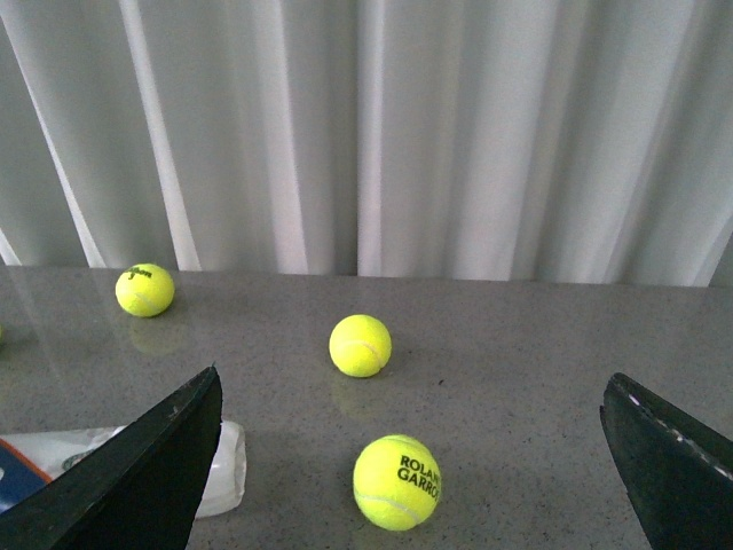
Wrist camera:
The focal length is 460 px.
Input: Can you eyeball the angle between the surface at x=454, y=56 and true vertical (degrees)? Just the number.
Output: 7
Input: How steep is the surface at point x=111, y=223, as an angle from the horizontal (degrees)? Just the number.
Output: 83
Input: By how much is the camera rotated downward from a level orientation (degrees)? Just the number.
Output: 28
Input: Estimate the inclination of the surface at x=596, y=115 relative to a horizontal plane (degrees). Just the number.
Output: 85
